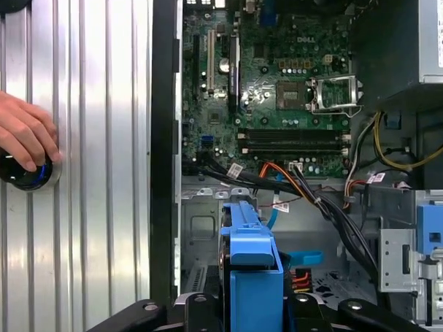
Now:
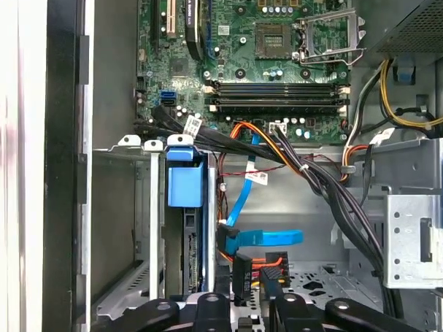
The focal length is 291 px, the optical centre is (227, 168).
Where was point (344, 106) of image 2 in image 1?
[346, 148]
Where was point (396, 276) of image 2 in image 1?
[386, 284]
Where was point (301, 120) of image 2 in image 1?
[313, 159]
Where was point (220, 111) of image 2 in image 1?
[249, 152]
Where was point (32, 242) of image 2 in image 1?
[93, 256]
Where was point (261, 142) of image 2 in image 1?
[284, 179]
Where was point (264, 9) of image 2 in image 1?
[284, 70]
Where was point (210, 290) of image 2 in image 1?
hidden
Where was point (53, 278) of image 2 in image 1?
[157, 289]
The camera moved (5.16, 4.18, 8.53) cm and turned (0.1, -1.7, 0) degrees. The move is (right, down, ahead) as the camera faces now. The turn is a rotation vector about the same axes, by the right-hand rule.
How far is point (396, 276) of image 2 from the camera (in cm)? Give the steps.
Match in image 1: (386, 284)
Lens distortion: small
Corrected for the turn = (386, 284) rotated by (-0.1, 1.7, 0) degrees = (398, 287)
Disparity in y = 287 − 276 = 11 px
Pixels from centre = 287 − 168 = 119 px
Depth = (focal length × move down − pixels from centre × move ahead) ÷ disparity = (291 × 4.18 − 119 × 8.53) ÷ 11 = (1216.38 − 1015.07) ÷ 11 = 201.31 ÷ 11 = 18.3 cm
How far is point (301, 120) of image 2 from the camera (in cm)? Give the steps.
Match in image 1: (313, 159)
Lens distortion: small
Corrected for the turn = (313, 159) rotated by (-0.1, 1.7, 0) degrees = (322, 159)
Disparity in y = 159 − 120 = 39 px
Pixels from centre = 159 − 168 = -9 px
Depth = (focal length × move down − pixels from centre × move ahead) ÷ disparity = (291 × 4.18 − (-9) × 8.53) ÷ 39 = (1216.38 − (-76.77)) ÷ 39 = 1293.15 ÷ 39 = 33.2 cm
